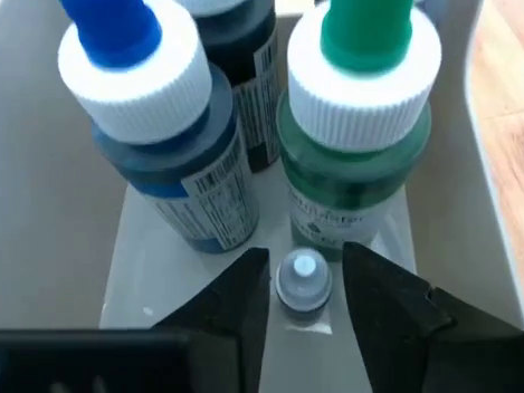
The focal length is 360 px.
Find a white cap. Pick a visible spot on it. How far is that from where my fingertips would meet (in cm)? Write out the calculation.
Where the fingertips would meet: pixel (307, 255), depth ≈ 10.9 cm
White cap: pixel (144, 101), depth ≈ 6.6 cm
Forward = object depth - fingertip depth = 6.6 - 10.9 = -4.3 cm
Right of the fingertips ≈ -3.4 cm
Down from the fingertips ≈ -3.5 cm
Distance = sqrt(forward^2 + right^2 + down^2) = sqrt((-4.3)^2 + (-3.4)^2 + (-3.5)^2) = 6.5 cm
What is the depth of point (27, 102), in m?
0.11
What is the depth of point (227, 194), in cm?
10.5
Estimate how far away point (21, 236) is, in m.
0.11
